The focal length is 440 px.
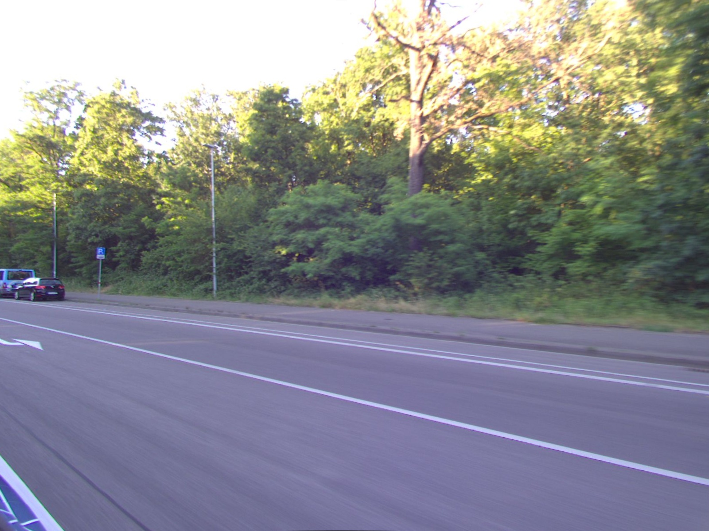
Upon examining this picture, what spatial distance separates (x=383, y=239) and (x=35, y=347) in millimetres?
12033

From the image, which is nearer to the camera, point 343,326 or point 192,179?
point 343,326

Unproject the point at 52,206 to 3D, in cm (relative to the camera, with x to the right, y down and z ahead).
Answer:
(-2759, -526, 3965)

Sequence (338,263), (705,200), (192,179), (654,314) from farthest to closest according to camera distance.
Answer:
1. (192,179)
2. (338,263)
3. (705,200)
4. (654,314)

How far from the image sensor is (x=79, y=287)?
122 feet

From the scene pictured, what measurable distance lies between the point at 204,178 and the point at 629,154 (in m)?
25.1

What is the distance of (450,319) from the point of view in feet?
47.5

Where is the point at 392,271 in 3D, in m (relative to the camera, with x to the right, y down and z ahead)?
(1.91, 0.26, 22.19)

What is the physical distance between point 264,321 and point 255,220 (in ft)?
41.0

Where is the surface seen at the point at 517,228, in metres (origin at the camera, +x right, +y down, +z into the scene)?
(7.92, -1.72, 21.71)

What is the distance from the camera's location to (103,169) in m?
32.8

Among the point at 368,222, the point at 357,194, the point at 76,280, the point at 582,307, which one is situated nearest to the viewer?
the point at 582,307

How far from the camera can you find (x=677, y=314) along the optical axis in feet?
42.0

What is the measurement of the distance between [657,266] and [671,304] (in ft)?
4.38

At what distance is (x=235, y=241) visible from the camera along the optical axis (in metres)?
26.1

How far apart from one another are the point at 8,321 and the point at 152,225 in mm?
14764

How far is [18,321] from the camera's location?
49.3ft

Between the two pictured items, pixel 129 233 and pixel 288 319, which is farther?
pixel 129 233

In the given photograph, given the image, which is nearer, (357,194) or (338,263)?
(338,263)

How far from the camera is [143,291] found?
29955mm

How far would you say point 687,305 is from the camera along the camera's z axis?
42.5 feet

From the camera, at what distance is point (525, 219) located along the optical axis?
21289 mm

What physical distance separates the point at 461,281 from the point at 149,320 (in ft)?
40.7
